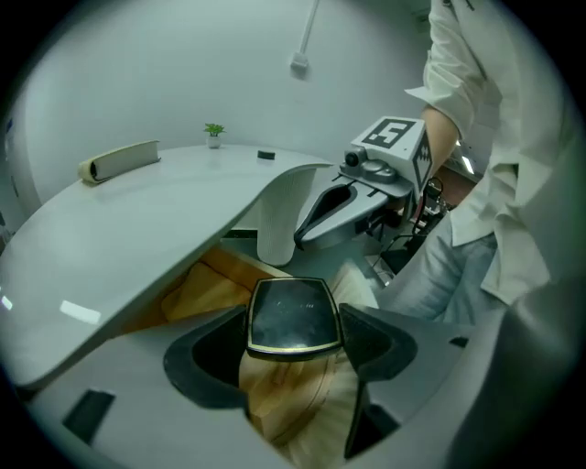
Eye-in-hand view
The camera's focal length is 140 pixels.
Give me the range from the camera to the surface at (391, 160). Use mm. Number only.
132

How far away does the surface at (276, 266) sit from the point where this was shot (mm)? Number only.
996

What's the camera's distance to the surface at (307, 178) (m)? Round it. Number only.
0.69

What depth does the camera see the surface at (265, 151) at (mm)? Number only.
340

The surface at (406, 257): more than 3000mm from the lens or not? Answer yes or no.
No

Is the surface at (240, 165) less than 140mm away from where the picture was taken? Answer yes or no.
No

